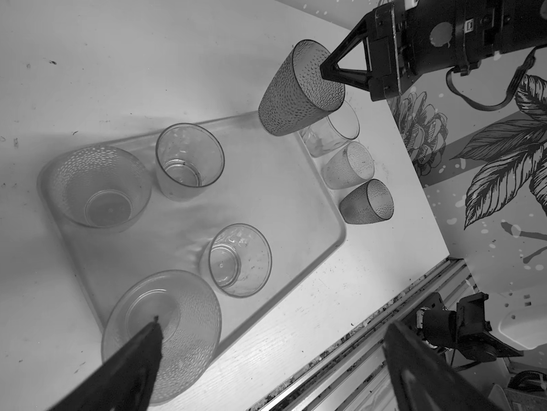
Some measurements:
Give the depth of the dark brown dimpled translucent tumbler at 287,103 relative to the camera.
0.255 m.
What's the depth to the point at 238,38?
0.458 m.
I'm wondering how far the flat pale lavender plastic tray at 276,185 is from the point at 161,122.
0.198 m.
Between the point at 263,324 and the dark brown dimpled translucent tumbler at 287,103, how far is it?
0.271 m.
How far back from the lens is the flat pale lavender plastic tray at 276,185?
0.401 m.
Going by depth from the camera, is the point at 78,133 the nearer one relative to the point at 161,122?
Yep.
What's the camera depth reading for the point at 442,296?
0.565 m.
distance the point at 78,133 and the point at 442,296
0.762 m.
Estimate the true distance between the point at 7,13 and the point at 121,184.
0.241 m.
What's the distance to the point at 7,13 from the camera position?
0.269 m.
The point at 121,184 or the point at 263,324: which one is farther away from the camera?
The point at 263,324.
